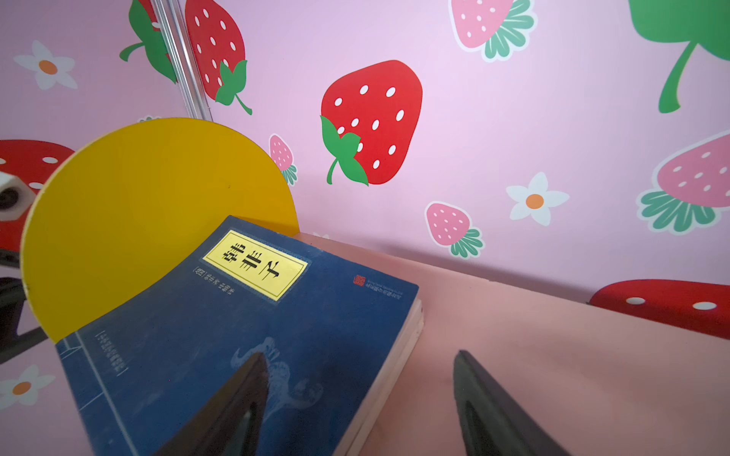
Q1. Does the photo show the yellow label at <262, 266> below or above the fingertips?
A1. above

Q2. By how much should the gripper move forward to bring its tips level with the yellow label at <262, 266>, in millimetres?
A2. 90 millimetres

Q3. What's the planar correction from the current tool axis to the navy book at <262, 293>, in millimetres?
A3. left: 62 millimetres, then down: 25 millimetres

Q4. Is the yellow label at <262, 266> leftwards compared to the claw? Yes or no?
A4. yes

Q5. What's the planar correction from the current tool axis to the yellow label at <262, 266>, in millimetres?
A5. left: 69 millimetres, then down: 22 millimetres

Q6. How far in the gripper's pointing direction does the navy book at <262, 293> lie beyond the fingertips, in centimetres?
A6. 6.8 centimetres

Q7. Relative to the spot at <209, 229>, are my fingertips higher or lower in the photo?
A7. lower

